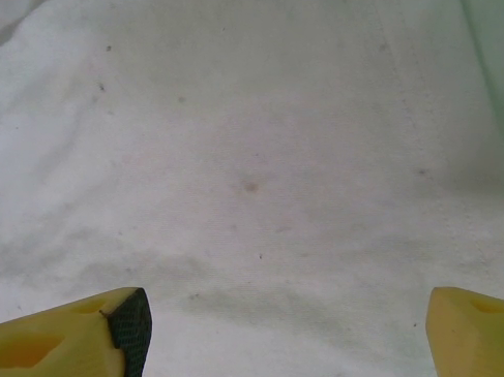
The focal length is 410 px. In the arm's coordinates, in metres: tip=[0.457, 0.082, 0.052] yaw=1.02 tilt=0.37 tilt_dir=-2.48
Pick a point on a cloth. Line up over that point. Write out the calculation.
Cloth: at (238, 124)
Going straight down, the gripper lands at: (329, 229)
Error right in the picture ≈ -0.030 m
Error up in the picture ≈ 0.032 m
Picture right, in the arm's axes = (cos(yaw), sin(yaw)) = (cos(1.02), sin(1.02)) = (0.523, 0.852)
Picture up, in the arm's axes = (-sin(yaw), cos(yaw)) = (-0.852, 0.523)
Move = error right × picture right + error up × picture up = -0.030 × (0.523, 0.852) + 0.032 × (-0.852, 0.523) = (-0.043, -0.009) m
Target = tip + move = (0.457, 0.082) + (-0.043, -0.009) = (0.414, 0.073) m
Length of the move = √((-0.043)² + (-0.009)²) = 0.044 m
Lined up already (within 0.02 m)? 0.044 ≥ 0.02, so no
